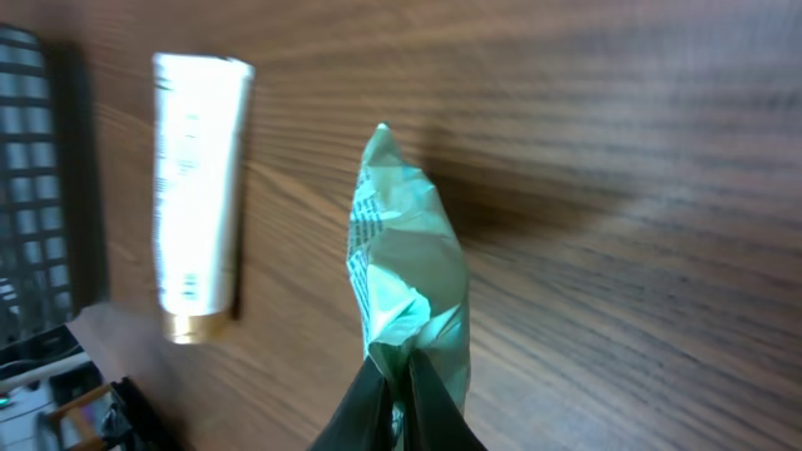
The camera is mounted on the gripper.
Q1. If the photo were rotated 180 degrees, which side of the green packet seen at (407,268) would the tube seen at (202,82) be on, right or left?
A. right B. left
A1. A

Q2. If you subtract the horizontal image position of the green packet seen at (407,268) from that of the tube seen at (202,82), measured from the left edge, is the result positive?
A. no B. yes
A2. A

